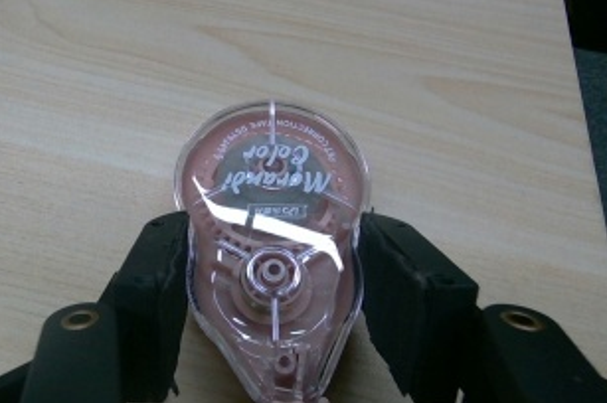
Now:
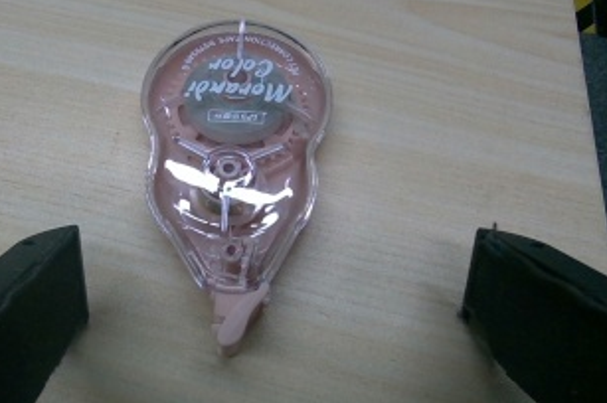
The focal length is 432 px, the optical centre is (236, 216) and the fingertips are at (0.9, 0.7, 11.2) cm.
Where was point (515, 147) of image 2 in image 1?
[534, 236]
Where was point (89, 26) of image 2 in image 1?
[117, 105]
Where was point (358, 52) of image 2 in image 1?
[383, 134]
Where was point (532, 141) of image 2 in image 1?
[550, 230]
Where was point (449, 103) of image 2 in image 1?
[471, 190]
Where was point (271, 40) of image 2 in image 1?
[304, 123]
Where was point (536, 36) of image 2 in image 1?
[548, 118]
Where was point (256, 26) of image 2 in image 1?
[287, 108]
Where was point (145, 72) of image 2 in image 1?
[178, 158]
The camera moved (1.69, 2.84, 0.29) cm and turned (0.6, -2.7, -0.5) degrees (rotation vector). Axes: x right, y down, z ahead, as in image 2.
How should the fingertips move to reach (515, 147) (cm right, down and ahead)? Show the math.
In image 1: (534, 236)
Lens distortion: small
With the camera's turn undone = (534, 236) rotated by (-0.6, 2.7, 0.5) degrees = (565, 244)
Shift in y = 244 - 147 = 97 px
Pixels from centre = 244 - 216 = 28 px
Depth = (focal length * move down - pixels from centre * move ahead) / shift = (432 * 2.84 - 28 * 0.29) / 97 = (1226.88 - 8.12) / 97 = 1218.76 / 97 = 12.6 cm
Right of the camera = (x - centre x) * depth / focal length = (515 - 236) * 12.6 / 432 = 8.1 cm
Down from the camera = (y - centre y) * depth / focal length = (147 - 216) * 12.6 / 432 = -2.0 cm
From the fingertips = (right, down, depth) - fingertips = (8.1, -2.0, 12.6) - (0.9, 0.7, 11.2) = (7.2, -2.7, 1.4) cm
Would the fingertips close on that exact spot? no
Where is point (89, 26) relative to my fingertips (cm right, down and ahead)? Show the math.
In image 1: (117, 105)
Lens distortion: small
With the camera's turn undone = (117, 105) rotated by (-0.6, 2.7, 0.5) degrees = (140, 110)
Shift in y = 110 - 26 = 84 px
Pixels from centre = 110 - 216 = -106 px
Depth = (focal length * move down - pixels from centre * move ahead) / shift = (432 * 2.84 - (-106) * 0.29) / 84 = (1226.88 - (-30.74)) / 84 = 1257.62 / 84 = 15.0 cm
Right of the camera = (x - centre x) * depth / focal length = (89 - 236) * 15.0 / 432 = -5.1 cm
Down from the camera = (y - centre y) * depth / focal length = (26 - 216) * 15.0 / 432 = -6.6 cm
From the fingertips = (right, down, depth) - fingertips = (-5.1, -6.6, 15.0) - (0.9, 0.7, 11.2) = (-6.0, -7.3, 3.8) cm
Would the fingertips close on that exact spot? no
